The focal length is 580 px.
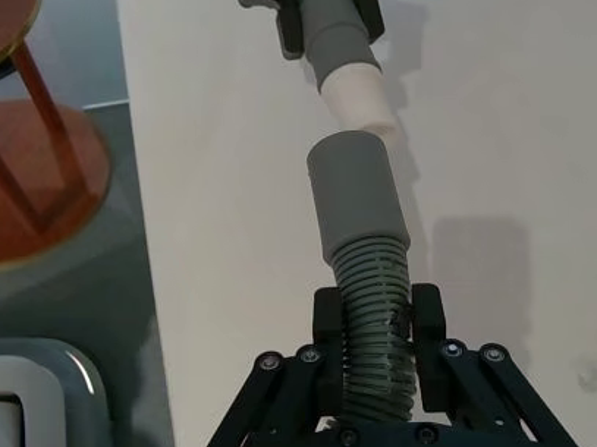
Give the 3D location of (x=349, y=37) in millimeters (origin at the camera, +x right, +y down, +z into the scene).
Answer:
(20, -71, 215)

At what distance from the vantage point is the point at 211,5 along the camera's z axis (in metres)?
0.388

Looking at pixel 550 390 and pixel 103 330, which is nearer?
pixel 550 390

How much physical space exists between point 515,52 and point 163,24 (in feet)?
0.777

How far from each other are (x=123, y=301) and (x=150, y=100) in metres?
0.856

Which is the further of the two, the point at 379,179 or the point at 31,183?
the point at 31,183

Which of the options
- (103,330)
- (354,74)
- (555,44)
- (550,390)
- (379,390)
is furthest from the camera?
(103,330)

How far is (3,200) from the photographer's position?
1.201 m

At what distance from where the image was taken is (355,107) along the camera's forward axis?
205 mm

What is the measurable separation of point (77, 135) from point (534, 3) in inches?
43.24

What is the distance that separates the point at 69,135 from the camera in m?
1.283

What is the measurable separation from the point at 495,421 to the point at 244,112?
0.836ft

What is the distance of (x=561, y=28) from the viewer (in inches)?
15.28

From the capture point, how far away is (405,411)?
0.503 feet

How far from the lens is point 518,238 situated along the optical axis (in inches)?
11.95

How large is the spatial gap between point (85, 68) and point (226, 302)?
1.162 metres

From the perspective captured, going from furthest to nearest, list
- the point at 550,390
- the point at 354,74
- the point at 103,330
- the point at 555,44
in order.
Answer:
the point at 103,330
the point at 555,44
the point at 550,390
the point at 354,74

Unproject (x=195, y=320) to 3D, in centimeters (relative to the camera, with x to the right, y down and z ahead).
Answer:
(-4.7, 4.4, 27.6)

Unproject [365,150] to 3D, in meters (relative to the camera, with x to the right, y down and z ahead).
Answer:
(0.021, -0.023, 0.177)

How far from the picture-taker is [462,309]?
28.0 centimetres

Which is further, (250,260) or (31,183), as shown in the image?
(31,183)

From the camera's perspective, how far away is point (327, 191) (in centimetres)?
17.6

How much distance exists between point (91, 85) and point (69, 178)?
243mm
